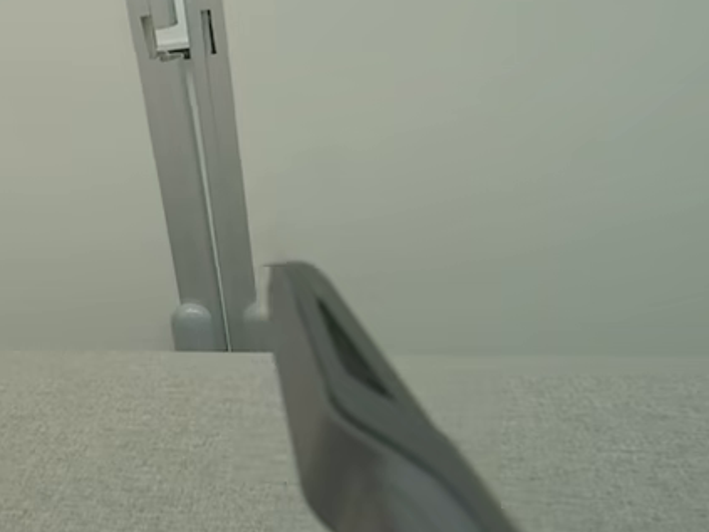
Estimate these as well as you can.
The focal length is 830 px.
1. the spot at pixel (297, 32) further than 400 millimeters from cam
Yes.
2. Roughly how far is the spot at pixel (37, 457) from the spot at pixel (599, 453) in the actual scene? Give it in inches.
8.9 inches.
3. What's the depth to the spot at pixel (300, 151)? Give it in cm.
68.8 centimeters.
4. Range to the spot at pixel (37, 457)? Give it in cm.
35.7 centimeters.
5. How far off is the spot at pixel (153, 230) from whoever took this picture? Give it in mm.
727 millimeters.
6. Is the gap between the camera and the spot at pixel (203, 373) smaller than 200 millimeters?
No.
